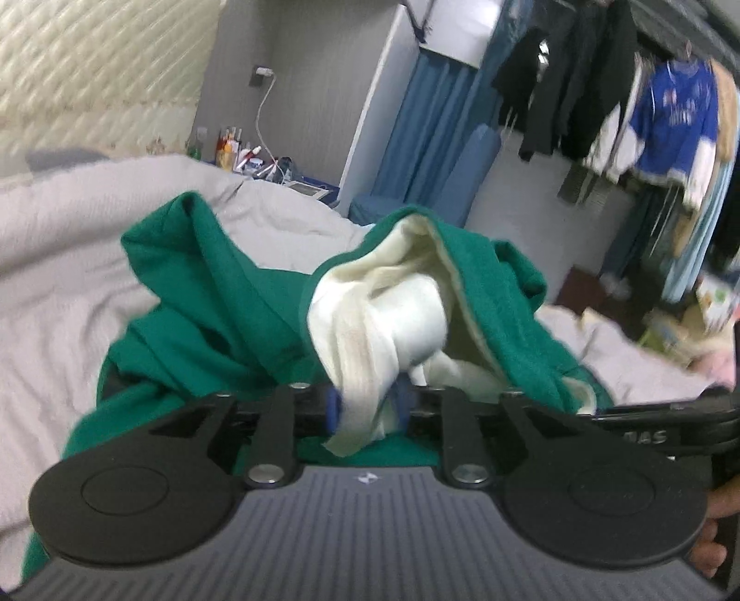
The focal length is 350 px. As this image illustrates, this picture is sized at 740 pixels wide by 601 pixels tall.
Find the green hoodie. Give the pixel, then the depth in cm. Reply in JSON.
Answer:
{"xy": [199, 323], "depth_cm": 21.7}

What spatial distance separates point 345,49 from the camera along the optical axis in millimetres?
1026

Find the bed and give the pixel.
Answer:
(60, 258)

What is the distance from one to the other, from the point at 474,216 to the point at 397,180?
20.09 inches

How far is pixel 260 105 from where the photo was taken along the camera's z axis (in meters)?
1.15

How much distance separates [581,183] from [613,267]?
0.65m

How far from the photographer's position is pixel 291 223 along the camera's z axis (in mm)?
555

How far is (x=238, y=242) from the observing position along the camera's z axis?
470 mm

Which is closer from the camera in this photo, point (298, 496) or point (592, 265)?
point (298, 496)

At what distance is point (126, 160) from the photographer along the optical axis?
0.39m

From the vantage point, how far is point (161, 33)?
0.53 m

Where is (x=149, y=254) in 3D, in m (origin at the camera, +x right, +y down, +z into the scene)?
(-0.168, -0.028, 0.222)

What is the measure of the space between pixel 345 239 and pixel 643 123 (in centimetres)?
144.3

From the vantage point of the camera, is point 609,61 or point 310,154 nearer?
point 609,61

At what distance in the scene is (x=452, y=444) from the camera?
6.7 centimetres

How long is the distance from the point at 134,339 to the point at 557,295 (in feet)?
7.70

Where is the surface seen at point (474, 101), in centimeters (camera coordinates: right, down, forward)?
(55.8, -102.9, 160.0)

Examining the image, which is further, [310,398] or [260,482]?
[310,398]

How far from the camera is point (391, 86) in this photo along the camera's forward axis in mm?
1309
